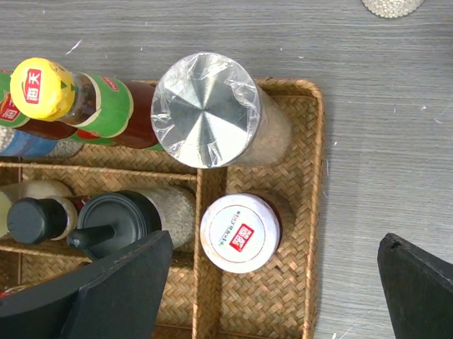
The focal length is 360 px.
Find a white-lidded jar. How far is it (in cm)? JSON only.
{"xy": [247, 220], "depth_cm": 27.3}
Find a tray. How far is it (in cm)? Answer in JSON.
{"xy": [237, 319], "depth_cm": 38.2}
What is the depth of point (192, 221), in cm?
35.9
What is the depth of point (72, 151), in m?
0.394
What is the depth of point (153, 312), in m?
0.130
